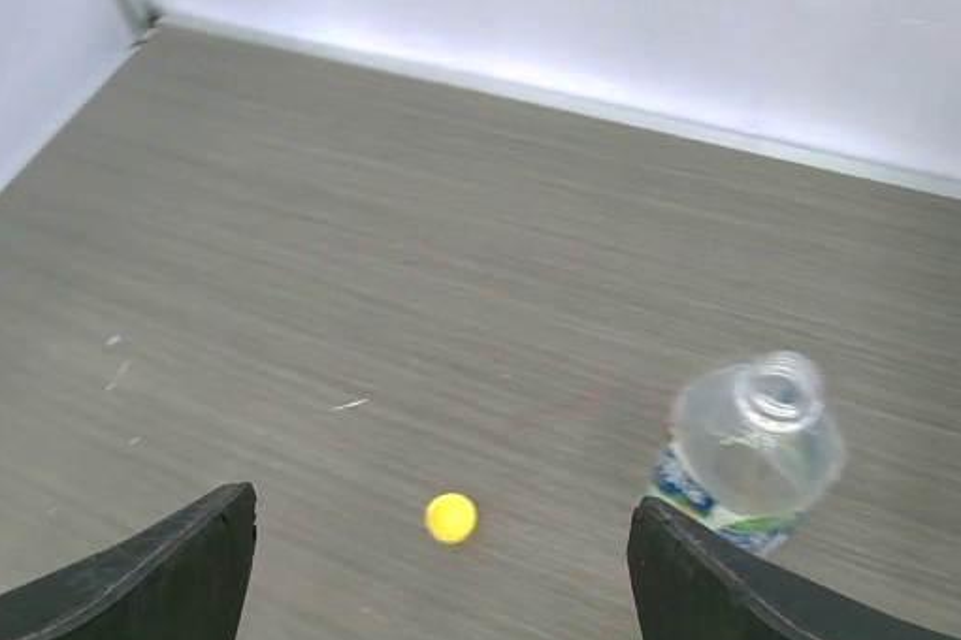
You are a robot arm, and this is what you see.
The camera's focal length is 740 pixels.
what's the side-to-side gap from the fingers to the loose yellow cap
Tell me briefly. That's 0.002 m right.
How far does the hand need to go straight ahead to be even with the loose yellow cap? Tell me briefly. Around 0.167 m to go.
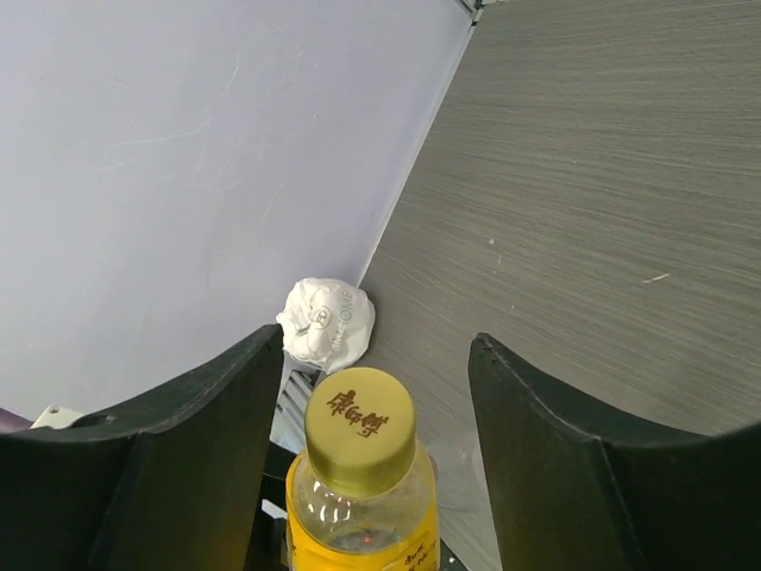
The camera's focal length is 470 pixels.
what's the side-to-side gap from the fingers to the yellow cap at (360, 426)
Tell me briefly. That's 0.003 m left.
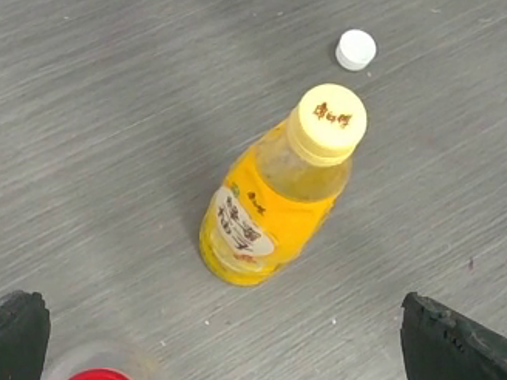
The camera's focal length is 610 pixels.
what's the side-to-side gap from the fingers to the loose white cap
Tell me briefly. That's 0.104 m right.
